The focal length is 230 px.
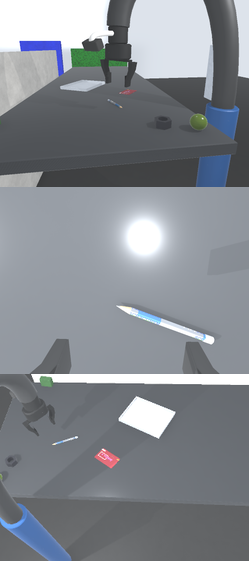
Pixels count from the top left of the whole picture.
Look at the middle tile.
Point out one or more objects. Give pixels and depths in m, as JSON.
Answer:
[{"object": "pencil", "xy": [167, 324], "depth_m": 0.222}]

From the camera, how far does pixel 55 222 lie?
7.31 inches

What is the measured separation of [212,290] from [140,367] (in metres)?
0.116

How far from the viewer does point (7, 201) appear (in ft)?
0.586

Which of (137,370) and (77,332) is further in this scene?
(137,370)

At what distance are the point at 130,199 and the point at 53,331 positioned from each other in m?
0.147

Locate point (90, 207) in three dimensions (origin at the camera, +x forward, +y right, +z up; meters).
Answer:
(0.182, -0.027, 0.057)

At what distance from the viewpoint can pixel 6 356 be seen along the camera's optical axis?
0.244 m

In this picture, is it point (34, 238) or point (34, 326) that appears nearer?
point (34, 238)

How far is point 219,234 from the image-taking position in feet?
0.632

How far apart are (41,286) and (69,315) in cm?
3.9

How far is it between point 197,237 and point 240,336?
0.120 m

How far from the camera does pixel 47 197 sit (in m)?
0.178

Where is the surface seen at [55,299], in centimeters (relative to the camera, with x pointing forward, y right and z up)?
(21.6, -6.4, -1.8)

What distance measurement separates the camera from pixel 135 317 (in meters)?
0.226

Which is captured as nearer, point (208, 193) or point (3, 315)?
point (208, 193)

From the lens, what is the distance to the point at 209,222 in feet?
0.619

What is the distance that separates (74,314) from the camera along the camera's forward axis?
0.223 meters
